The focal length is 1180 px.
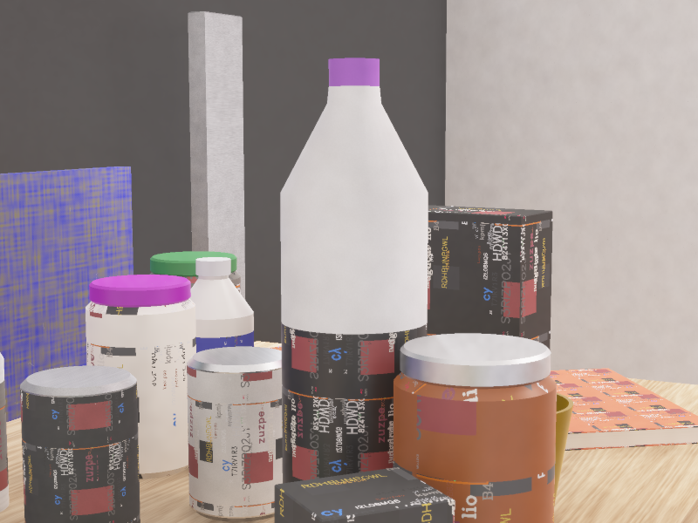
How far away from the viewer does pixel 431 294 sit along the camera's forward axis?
0.947 m

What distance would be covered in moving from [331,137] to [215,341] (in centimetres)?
36.2

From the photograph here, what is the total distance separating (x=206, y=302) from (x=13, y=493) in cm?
22.5

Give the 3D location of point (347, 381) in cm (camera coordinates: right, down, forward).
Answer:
(-0.1, 6.8, 67.4)

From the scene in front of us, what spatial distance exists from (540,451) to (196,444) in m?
0.283

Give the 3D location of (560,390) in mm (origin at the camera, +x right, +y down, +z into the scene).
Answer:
(203, 124, 1134)

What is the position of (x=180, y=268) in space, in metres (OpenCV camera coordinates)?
(-0.155, 0.007, 1.085)

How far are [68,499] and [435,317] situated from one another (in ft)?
1.107

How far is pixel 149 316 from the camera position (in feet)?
2.925

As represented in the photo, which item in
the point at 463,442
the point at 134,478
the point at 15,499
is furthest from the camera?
the point at 15,499

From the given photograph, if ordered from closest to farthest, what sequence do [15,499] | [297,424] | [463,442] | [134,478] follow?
[463,442] < [297,424] < [134,478] < [15,499]

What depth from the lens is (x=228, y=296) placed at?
3.307 feet

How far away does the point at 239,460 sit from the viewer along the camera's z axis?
0.805 metres

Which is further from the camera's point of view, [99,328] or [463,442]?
[99,328]

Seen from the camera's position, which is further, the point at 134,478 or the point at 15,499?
the point at 15,499

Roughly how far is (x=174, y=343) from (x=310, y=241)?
0.268 m

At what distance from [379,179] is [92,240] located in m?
0.881

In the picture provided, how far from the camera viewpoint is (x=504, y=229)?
0.907 metres

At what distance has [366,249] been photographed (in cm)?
66.5

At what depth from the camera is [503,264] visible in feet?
2.987

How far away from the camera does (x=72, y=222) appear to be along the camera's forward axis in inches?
56.87

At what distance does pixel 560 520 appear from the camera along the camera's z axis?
0.816 meters
